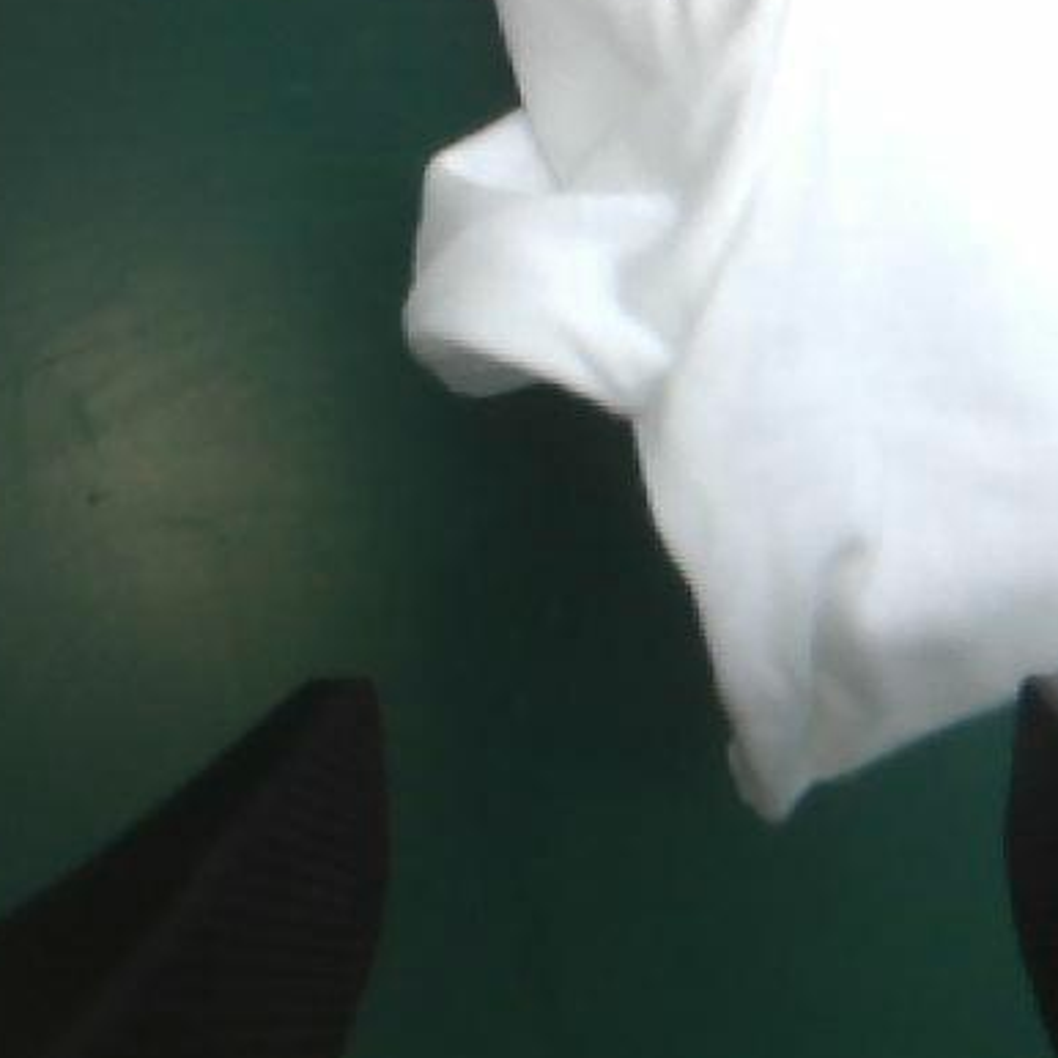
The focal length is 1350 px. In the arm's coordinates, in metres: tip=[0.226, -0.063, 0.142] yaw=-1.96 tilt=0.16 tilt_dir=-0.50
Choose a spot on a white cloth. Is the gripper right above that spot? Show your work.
White cloth: pixel (1015, 204)
Going straight down, the gripper lands at: (709, 708)
Error right in the image ≈ 0.034 m
Error up in the image ≈ 0.048 m
Image right, in the arm's axes = (cos(yaw), sin(yaw)) = (cos(-1.96), sin(-1.96)) = (-0.379, -0.925)
Image up, in the arm's axes = (-sin(yaw), cos(yaw)) = (0.925, -0.379)
Move = error right * image right + error up * image up = 0.034 * (-0.379, -0.925) + 0.048 * (0.925, -0.379) = (0.032, -0.050) m
Target = tip + move = (0.226, -0.063) + (0.032, -0.050) = (0.258, -0.113) m
Distance to move = sqrt(0.032^2 + (-0.050)^2) = 0.059 m
Lined up (within 0.02 m)? 0.059 >= 0.02, so no
